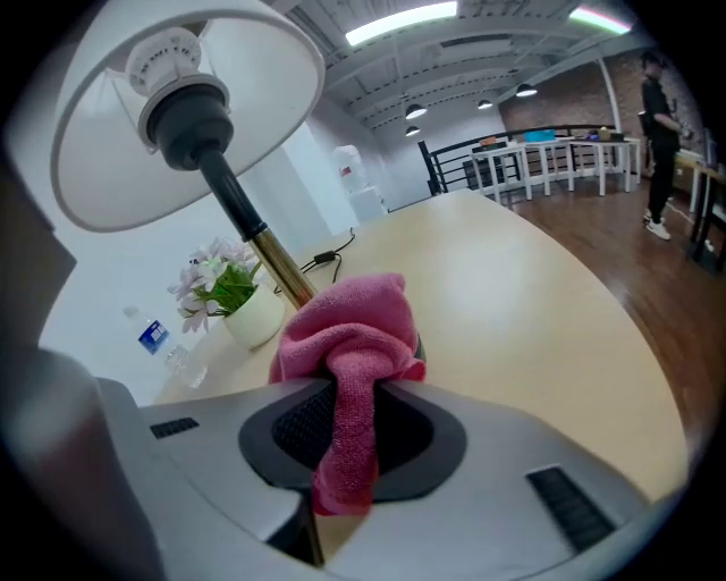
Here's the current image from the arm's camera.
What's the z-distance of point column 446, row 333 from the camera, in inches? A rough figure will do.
6 inches

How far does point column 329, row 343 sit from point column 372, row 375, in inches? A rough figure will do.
1 inch

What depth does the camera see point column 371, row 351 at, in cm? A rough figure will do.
9 centimeters

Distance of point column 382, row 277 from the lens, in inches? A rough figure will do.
4 inches

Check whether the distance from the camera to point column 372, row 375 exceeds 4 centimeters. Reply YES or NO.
YES

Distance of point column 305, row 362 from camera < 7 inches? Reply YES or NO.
YES

